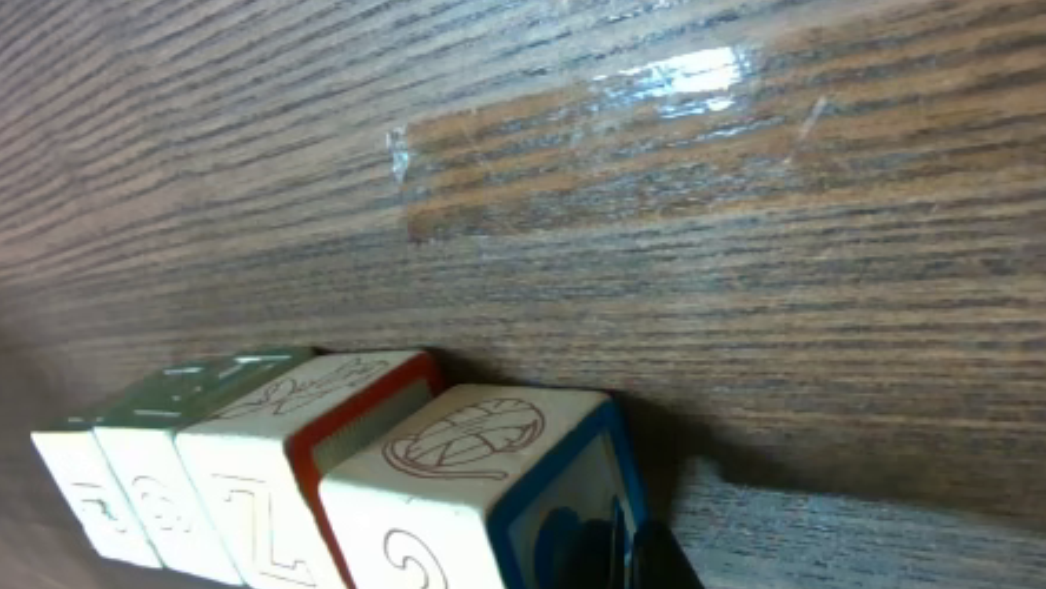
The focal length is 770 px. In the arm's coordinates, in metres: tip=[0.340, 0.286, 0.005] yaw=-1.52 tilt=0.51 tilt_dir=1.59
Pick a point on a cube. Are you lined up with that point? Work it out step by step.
Cube: at (458, 500)
Where the gripper would land: (676, 487)
Error right in the picture ≈ -0.014 m
Error up in the picture ≈ 0.012 m
Picture right, in the arm's axes = (cos(yaw), sin(yaw)) = (cos(-1.52), sin(-1.52)) = (0.051, -0.999)
Picture up, in the arm's axes = (-sin(yaw), cos(yaw)) = (0.999, 0.051)
Move = error right × picture right + error up × picture up = -0.014 × (0.051, -0.999) + 0.012 × (0.999, 0.051) = (0.011, 0.015) m
New position = tip + move = (0.340, 0.286) + (0.011, 0.015) = (0.351, 0.301) m
Length of the move = √(0.011² + 0.015²) = 0.019 m
Lined up (within 0.02 m)? 0.019 < 0.02, so yes
